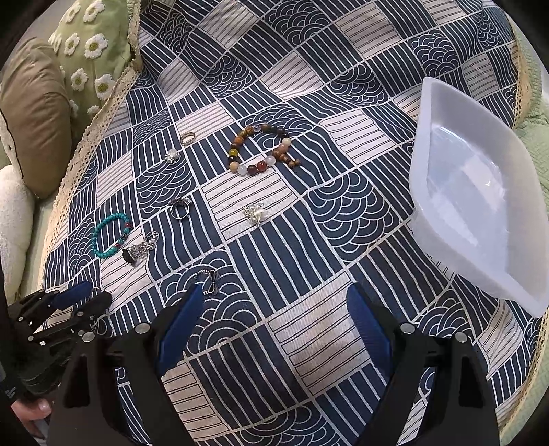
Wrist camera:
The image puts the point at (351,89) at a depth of 25.1 cm.
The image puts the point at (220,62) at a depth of 25.4 cm.
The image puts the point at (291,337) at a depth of 14.1 cm.
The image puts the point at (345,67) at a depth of 22.7 cm.
